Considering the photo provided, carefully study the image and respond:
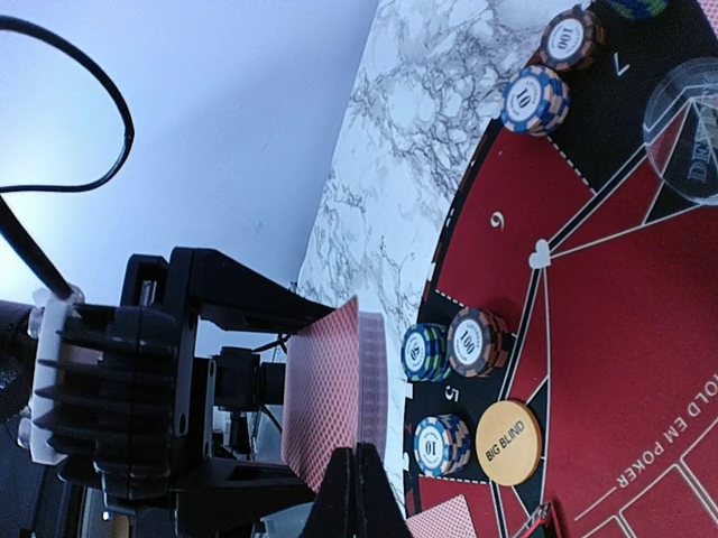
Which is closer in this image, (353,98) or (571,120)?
(571,120)

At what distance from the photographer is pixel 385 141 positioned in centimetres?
40.2

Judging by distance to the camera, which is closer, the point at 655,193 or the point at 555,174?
the point at 655,193

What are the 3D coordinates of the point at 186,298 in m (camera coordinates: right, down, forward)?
(-0.059, 0.012, 0.131)

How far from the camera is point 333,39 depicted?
0.521 metres

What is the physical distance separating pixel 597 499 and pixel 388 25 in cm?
52.0

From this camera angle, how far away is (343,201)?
1.640 feet

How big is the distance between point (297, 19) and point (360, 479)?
0.594m

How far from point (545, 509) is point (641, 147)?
17.7cm

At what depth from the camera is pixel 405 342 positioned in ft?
0.898

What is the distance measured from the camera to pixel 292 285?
707 mm

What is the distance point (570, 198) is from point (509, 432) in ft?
0.415

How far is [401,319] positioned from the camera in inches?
12.74

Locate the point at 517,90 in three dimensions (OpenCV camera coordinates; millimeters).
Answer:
(96, -100, 192)

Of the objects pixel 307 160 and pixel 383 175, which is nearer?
pixel 383 175

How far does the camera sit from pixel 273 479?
0.435 feet

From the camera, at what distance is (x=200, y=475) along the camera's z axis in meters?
0.129
